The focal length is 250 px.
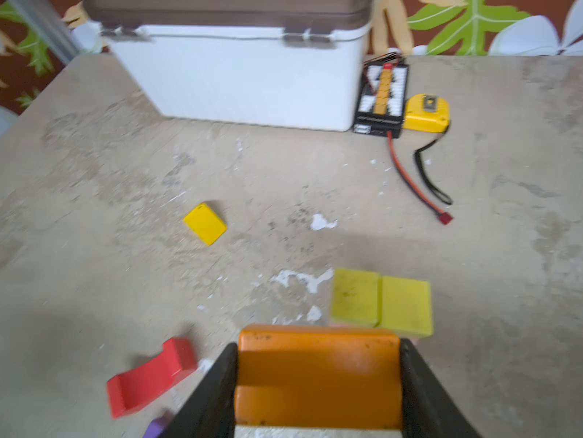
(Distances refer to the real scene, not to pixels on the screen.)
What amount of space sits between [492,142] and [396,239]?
196 millimetres

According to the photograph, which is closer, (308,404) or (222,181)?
(308,404)

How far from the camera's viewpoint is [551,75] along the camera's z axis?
13.71 inches

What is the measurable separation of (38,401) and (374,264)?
353 mm

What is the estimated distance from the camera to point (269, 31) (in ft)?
0.817

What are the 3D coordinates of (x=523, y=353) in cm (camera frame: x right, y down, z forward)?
(21.1, 11.4, 20.5)

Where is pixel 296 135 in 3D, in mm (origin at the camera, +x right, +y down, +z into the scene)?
(9, -117, 367)

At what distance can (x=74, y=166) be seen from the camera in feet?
1.321

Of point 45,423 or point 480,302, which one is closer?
point 480,302

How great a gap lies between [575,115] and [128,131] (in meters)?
0.670

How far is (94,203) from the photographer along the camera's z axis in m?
0.362

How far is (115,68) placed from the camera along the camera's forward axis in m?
0.517

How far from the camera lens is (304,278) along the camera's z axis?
0.269 metres

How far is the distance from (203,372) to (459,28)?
600mm

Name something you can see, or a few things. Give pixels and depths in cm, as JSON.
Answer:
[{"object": "orange block", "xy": [319, 395], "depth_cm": 8.3}]

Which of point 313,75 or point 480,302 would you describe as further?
point 313,75

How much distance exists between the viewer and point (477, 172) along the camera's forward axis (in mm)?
292

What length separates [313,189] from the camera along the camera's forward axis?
31.8cm
